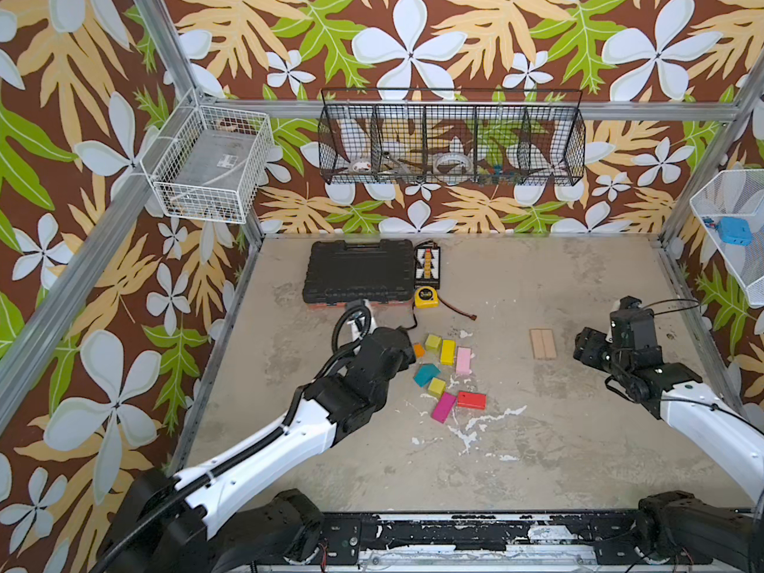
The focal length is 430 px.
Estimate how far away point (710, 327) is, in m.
1.082
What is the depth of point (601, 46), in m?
0.862
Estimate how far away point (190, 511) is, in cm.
41.2
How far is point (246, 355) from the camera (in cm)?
99.6
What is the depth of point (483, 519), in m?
0.786
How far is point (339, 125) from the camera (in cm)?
98.7
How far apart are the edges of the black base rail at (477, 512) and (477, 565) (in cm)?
8.0
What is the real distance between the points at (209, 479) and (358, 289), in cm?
62.3
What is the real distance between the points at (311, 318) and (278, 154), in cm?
41.0
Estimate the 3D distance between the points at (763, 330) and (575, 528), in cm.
56.2
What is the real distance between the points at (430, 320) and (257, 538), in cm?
59.1
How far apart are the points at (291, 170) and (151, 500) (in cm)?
84.3
